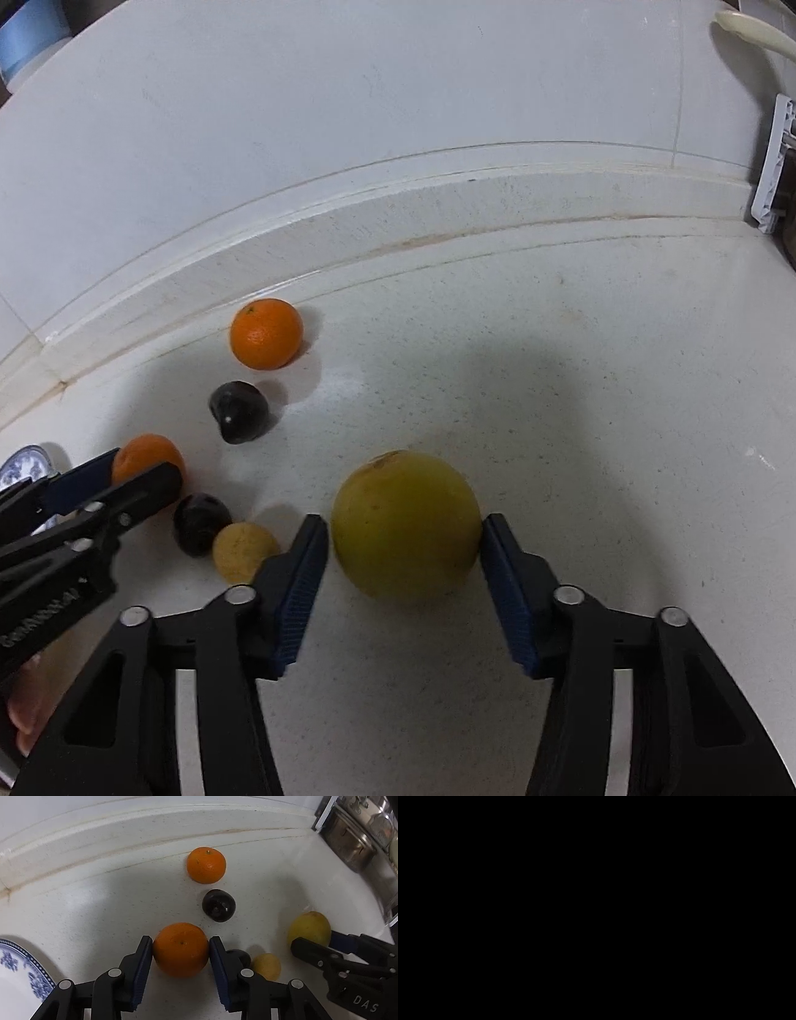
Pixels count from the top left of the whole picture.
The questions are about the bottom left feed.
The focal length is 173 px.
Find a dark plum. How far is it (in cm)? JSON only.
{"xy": [218, 905], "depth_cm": 14.4}
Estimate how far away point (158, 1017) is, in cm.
10.4
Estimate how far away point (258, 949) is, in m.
0.148
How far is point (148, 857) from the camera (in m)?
0.200
